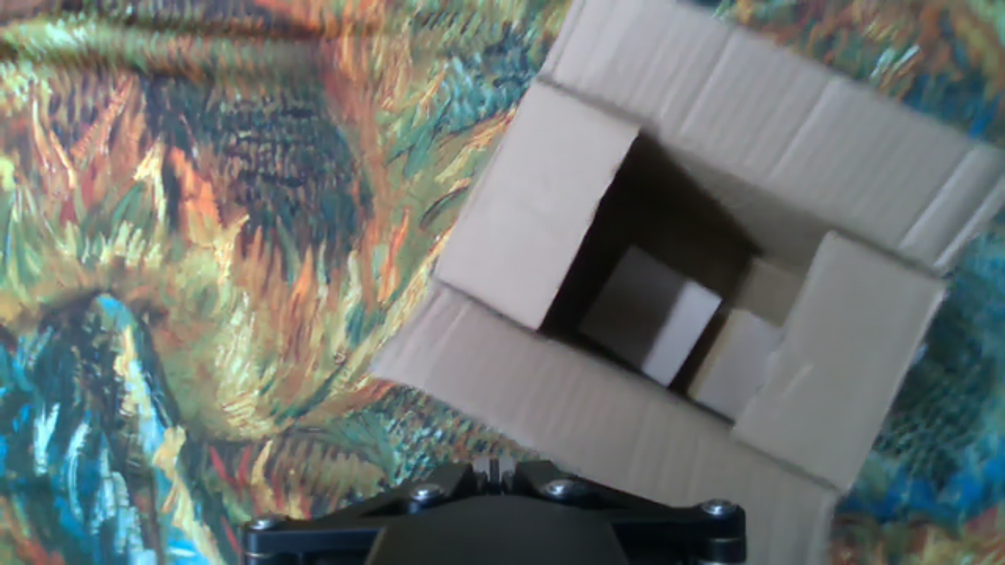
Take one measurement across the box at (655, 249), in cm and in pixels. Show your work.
Actual size ≈ 20.7 cm
Edges: (488, 167), (903, 371)
Size in the image = sqrt((903 - 488)^2 + (371 - 167)^2) = 462 px
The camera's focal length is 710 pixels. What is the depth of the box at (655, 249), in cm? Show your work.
Distance from the camera = focal length * actual size / size in the image = 710 * 20.7 / 462 = 31.8 cm
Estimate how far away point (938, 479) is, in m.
0.440
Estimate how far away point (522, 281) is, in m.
0.320
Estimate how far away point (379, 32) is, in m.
0.480
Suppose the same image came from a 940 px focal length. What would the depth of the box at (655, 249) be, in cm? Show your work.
Distance from the camera = focal length * actual size / size in the image = 940 * 20.7 / 462 = 42.1 cm
